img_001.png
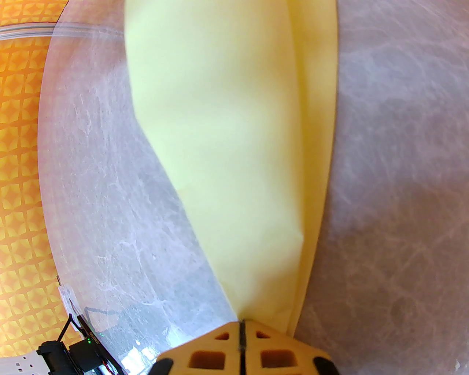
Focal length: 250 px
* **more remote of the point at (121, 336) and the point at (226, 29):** point at (121, 336)
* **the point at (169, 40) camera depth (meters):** 0.085
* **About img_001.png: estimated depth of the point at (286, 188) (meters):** 0.069
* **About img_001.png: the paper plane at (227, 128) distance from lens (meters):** 0.076
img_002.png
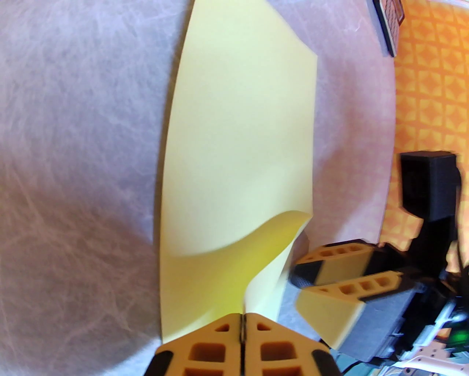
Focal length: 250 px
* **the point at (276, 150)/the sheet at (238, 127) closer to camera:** sheet at (238, 127)
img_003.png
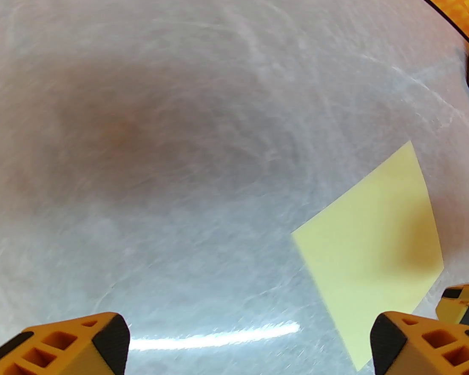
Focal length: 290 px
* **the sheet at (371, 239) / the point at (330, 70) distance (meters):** 0.172
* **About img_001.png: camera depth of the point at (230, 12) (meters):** 0.064
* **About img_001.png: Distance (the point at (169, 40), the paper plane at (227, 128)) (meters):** 0.054
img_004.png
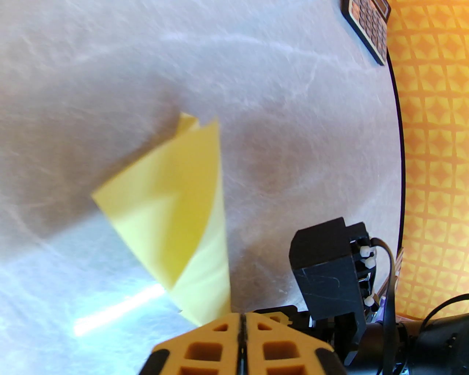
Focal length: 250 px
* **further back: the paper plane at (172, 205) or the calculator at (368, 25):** calculator
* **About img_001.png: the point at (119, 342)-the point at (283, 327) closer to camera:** point at (283, 327)
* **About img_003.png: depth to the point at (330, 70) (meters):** 0.250
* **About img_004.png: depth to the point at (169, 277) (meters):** 0.156
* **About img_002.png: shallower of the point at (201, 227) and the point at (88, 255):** point at (88, 255)
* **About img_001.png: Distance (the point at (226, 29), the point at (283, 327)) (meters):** 0.106
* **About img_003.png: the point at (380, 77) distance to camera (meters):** 0.276
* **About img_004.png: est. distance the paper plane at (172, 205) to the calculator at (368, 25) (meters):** 0.396
